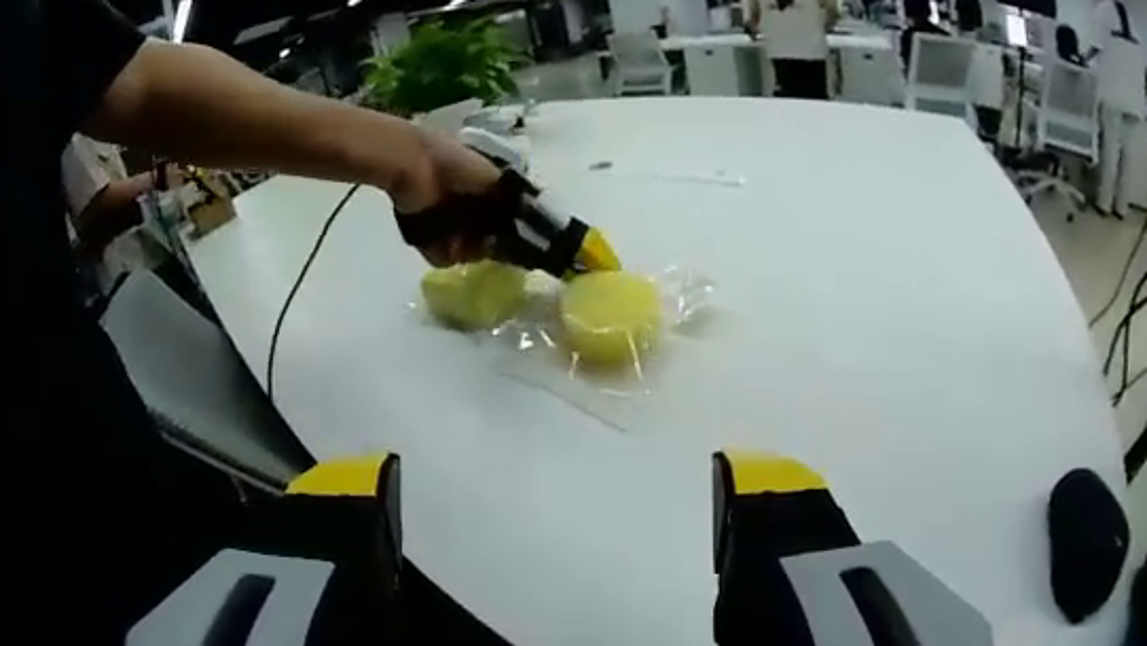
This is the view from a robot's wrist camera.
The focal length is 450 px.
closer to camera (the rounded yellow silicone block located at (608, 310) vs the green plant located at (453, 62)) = the rounded yellow silicone block
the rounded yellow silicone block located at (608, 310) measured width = 7.3 cm
